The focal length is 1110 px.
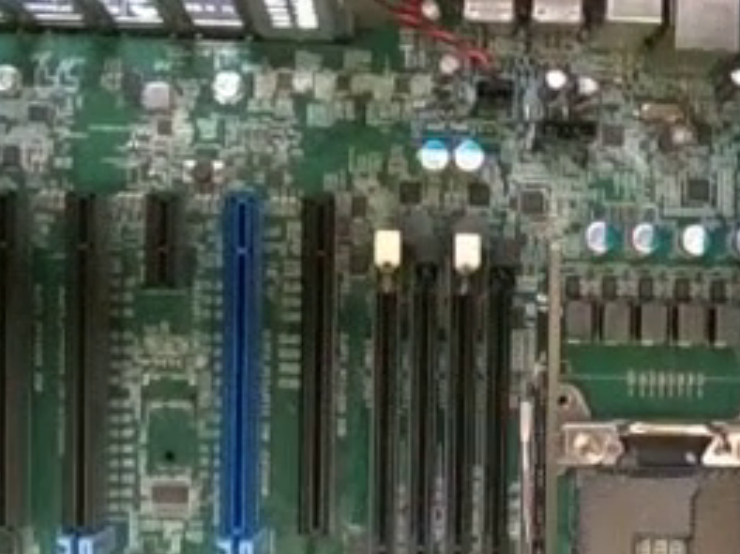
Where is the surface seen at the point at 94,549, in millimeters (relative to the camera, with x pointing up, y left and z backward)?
(-71, 71, -288)

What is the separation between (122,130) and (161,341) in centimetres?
5.7

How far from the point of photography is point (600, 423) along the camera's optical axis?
0.971ft

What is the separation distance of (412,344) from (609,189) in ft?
0.23

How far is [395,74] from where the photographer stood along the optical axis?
307 millimetres

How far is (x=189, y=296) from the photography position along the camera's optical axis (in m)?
0.30

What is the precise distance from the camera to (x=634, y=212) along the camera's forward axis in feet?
1.00

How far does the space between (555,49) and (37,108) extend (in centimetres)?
13.9

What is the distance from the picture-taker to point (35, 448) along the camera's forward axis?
0.30 metres

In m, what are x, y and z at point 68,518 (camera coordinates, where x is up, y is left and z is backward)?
(-0.064, 0.079, -0.292)

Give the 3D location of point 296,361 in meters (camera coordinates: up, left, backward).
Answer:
(-0.023, 0.019, -0.301)

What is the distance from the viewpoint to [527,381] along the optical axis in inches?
11.84

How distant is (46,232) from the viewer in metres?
0.30

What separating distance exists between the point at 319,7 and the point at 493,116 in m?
0.06

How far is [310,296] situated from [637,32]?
0.356ft

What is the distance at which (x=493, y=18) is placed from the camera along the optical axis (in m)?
0.29

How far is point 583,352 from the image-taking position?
0.30 metres

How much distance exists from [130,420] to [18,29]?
0.352 ft
